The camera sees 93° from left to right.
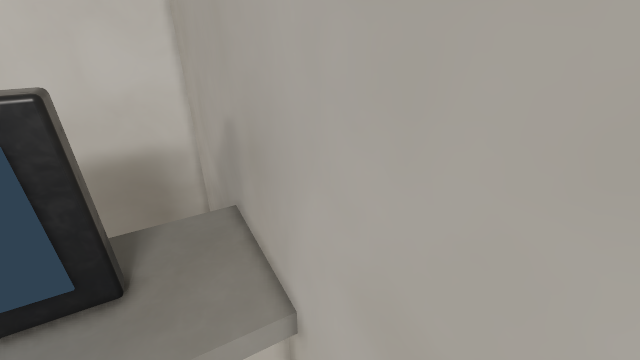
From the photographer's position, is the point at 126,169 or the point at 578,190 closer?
the point at 578,190

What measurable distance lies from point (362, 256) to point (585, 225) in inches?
7.57

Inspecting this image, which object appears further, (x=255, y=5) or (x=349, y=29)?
(x=255, y=5)

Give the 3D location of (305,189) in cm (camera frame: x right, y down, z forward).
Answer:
(-1.8, 1.2, 38.8)

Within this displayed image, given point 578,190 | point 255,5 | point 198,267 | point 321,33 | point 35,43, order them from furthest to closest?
point 35,43 > point 198,267 > point 255,5 > point 321,33 > point 578,190

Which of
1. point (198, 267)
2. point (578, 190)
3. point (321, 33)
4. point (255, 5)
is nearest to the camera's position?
point (578, 190)

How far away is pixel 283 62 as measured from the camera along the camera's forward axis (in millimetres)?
359

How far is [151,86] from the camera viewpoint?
122.8 centimetres

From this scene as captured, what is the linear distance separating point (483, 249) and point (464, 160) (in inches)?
2.04

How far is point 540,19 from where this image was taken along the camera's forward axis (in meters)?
0.126

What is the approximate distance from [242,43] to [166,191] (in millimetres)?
1158

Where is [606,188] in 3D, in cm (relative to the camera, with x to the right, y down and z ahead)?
(11.1, 0.3, 11.9)

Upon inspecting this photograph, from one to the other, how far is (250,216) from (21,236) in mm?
387

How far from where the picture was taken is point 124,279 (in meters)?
0.618

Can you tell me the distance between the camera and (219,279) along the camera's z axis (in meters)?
0.620

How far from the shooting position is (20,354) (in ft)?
1.581

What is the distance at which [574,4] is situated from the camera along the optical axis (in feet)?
0.377

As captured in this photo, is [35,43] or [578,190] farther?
[35,43]

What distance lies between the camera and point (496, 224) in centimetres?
16.4

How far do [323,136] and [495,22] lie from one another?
0.191 m

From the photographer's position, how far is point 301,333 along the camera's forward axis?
1.837 feet

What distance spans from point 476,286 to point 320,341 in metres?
0.355

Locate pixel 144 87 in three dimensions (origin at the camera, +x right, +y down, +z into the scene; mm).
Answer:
(-696, -367, 1218)
